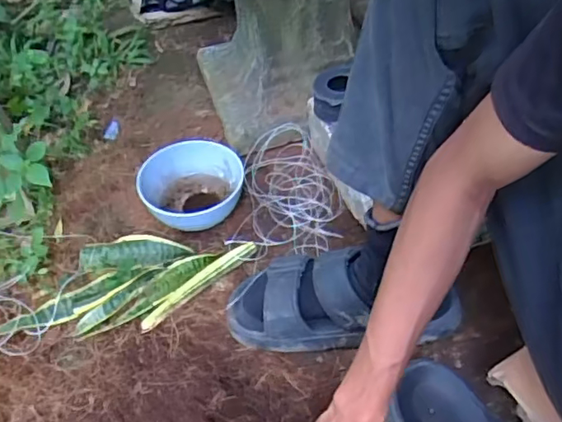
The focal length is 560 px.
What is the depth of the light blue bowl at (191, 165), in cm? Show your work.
Opposite edges: (135, 183), (243, 183)
Actual span ≈ 15.7 cm
Span in the image = 243 - 135 = 108 px
Distance from the camera = focal length × actual span / span in the image = 560 × 15.7 / 108 = 81.4 cm
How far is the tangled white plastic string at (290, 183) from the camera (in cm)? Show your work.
Opposite edges: (293, 123), (294, 250)
Actual span ≈ 19.2 cm
Span in the image = √((294 - 293)² + (250 - 123)²) = 127 px
Distance from the camera = focal length × actual span / span in the image = 560 × 19.2 / 127 = 84.7 cm
